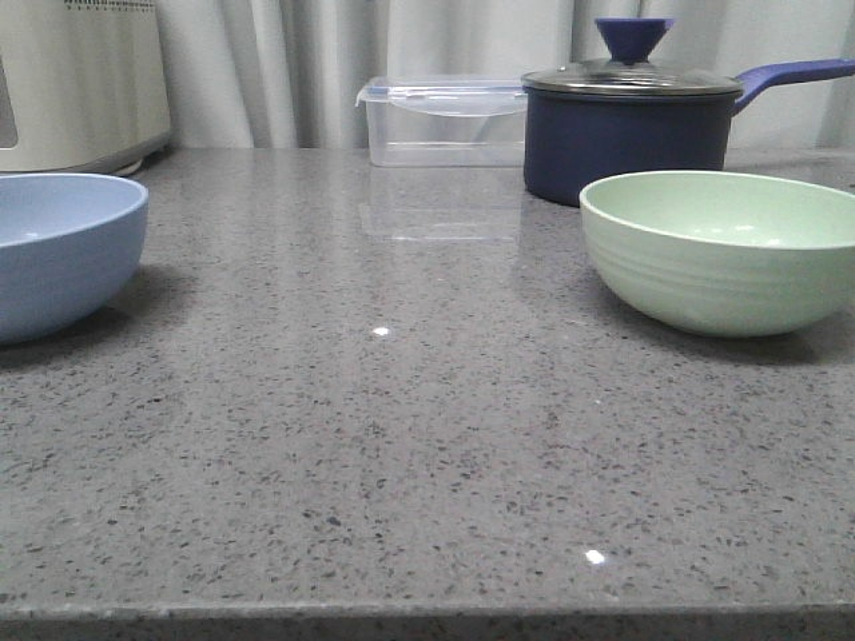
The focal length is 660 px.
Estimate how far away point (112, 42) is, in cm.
55.8
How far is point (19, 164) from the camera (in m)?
0.498
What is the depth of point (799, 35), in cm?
73.0
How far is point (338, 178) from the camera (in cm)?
78.6
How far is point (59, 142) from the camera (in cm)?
50.5
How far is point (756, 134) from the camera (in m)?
0.777
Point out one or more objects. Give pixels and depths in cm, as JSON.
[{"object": "cream white toaster", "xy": [87, 80], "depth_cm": 52.2}, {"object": "white curtain", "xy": [246, 74], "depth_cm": 78.9}, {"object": "blue saucepan with handle", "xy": [611, 115], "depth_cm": 47.3}, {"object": "clear plastic food container", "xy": [456, 122], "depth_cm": 81.7}]
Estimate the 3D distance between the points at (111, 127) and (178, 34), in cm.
19.6
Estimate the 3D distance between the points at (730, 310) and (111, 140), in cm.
51.0
